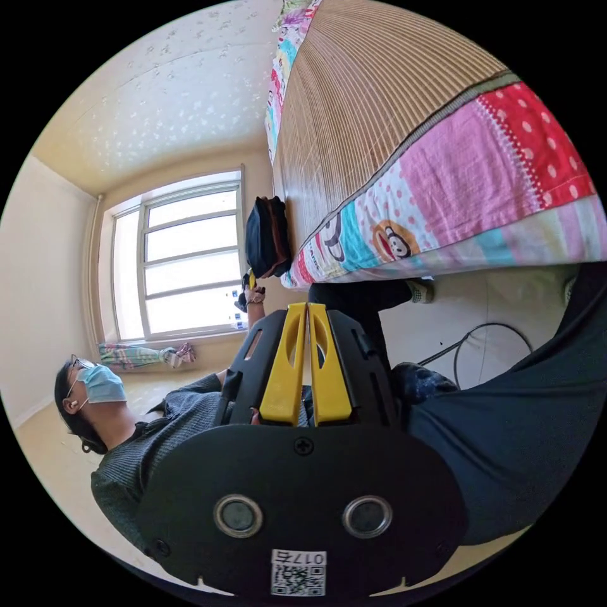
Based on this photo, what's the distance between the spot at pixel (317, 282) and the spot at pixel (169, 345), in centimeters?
177.1
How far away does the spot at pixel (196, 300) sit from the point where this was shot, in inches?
67.1
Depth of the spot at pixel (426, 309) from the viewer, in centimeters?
82.9
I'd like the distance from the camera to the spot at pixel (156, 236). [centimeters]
157.6
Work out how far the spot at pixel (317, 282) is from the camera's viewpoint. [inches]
22.8
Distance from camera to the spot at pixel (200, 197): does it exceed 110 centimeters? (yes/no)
Yes.
